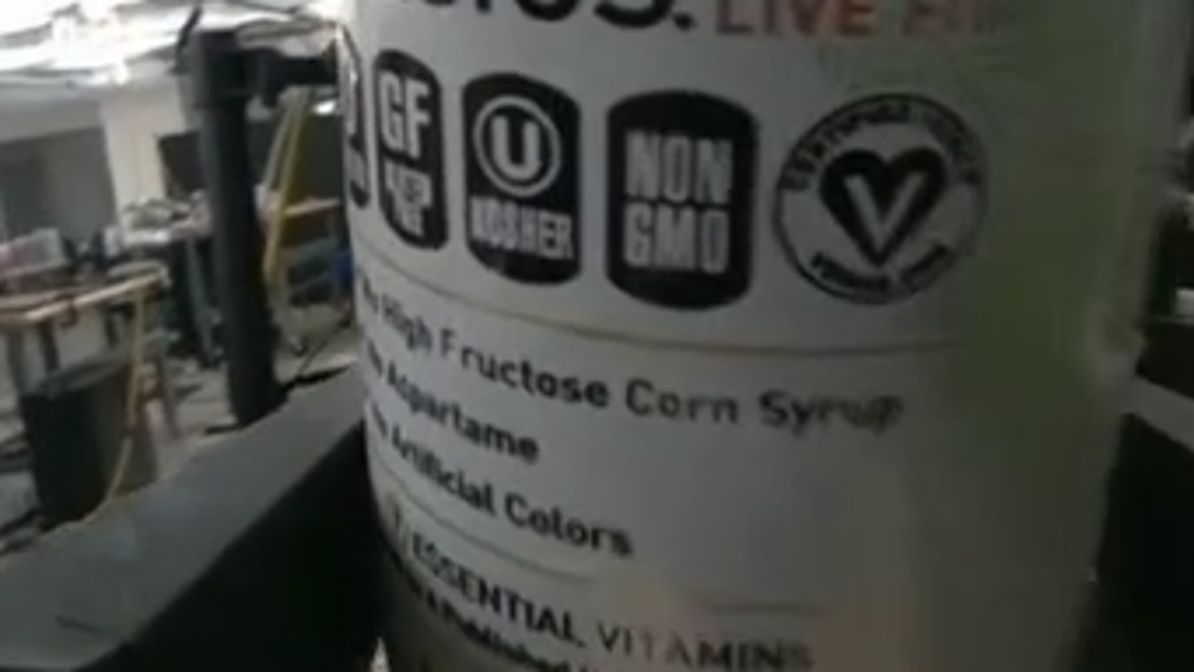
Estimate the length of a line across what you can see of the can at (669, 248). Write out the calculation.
Actual span ≈ 5.2 cm
Edges: (355, 248), (1146, 248)
Apparent span = 1146 - 355 = 791 px
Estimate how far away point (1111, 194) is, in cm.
6.9
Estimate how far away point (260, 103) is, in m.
1.120
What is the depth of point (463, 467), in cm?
7.5
